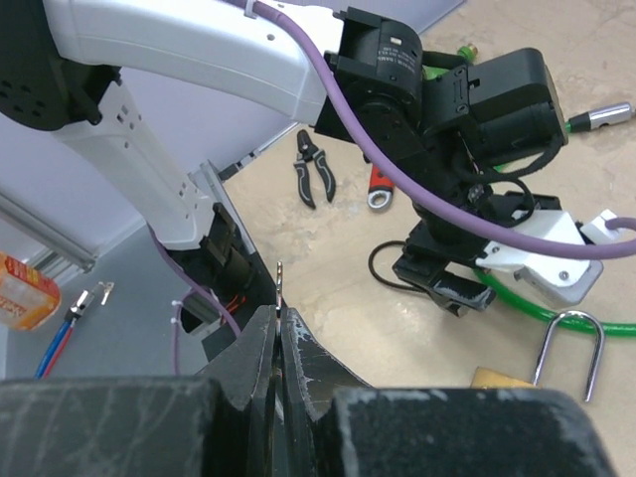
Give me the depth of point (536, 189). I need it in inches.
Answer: Around 20.5 inches
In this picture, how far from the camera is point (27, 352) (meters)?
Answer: Around 0.715 meters
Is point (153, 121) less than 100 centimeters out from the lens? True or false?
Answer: True
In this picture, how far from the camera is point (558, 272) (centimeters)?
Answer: Around 30.6 centimeters
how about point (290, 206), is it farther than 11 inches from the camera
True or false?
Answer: True
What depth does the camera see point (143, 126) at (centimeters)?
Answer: Around 38.4 centimeters
